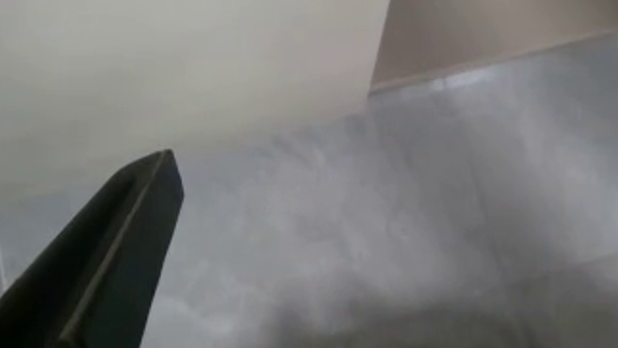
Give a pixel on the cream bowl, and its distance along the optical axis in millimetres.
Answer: Not in the image.
I'd like to know the distance between pixel [515, 276] and pixel [276, 272]. I need it in millimetres. No need to be exact.
Answer: 288
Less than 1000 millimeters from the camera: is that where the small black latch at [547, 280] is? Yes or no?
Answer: Not in frame.
How far off is pixel [291, 4] from whoever took this picture (millimetres)? No need to be exact.
Answer: 395
Checking: how far is the grey tiled floor at [523, 247] from my camera right now (millimetres)? No need to be exact.
Answer: 743
